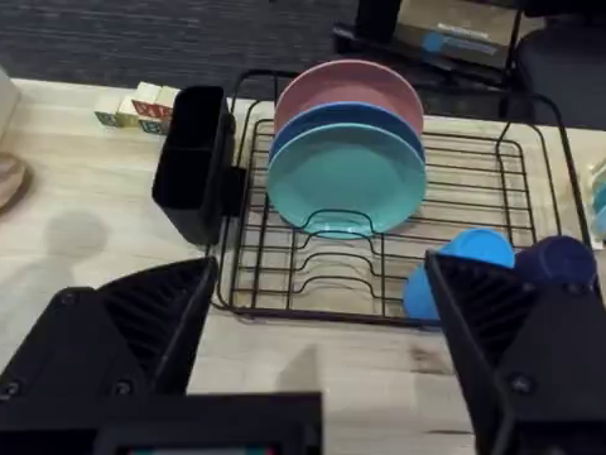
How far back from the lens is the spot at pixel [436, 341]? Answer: 525 mm
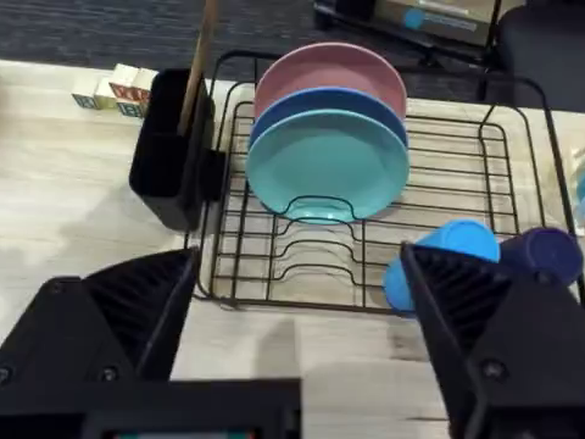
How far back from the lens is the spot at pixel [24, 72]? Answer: 619 mm
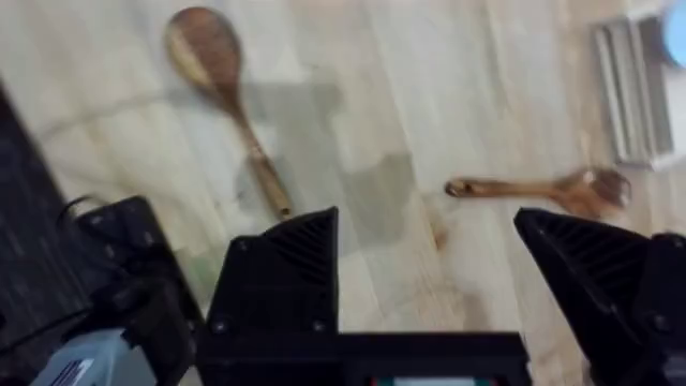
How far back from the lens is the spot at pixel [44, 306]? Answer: 1177 mm
